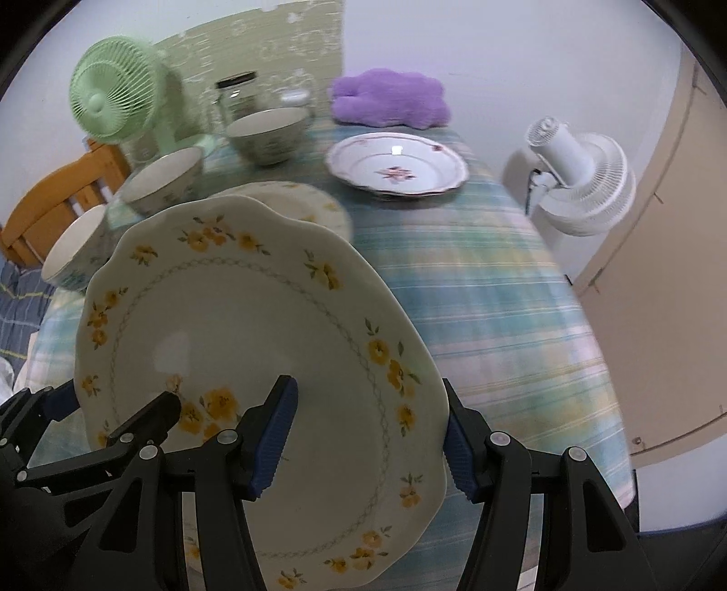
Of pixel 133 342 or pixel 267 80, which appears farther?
pixel 267 80

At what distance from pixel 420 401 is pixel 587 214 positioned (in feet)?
1.948

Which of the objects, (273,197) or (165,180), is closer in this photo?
(273,197)

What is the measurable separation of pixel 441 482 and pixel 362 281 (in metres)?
0.076

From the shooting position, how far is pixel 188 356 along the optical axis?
0.124 meters

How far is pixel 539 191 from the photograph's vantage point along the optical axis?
0.506 m

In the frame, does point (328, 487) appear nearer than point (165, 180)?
Yes

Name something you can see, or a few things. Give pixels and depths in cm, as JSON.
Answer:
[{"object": "pink-flowered plate", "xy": [397, 166], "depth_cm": 34.0}, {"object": "white fan", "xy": [581, 182], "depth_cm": 41.9}, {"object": "blue-green plaid cloth", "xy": [500, 318], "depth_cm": 21.8}]

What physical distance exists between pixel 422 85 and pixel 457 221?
0.339 m

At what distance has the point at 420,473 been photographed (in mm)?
89

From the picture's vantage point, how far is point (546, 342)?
0.671 feet

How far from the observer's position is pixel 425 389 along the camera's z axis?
0.293 feet

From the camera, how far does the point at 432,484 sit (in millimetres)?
85

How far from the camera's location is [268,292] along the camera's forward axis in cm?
11.3

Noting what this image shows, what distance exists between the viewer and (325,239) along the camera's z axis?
0.302ft

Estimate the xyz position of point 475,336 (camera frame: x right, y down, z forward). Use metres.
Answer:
(0.091, 0.020, 0.209)

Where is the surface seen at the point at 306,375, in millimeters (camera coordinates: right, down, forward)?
(-23, 27, 115)

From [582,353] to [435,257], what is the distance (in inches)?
6.73
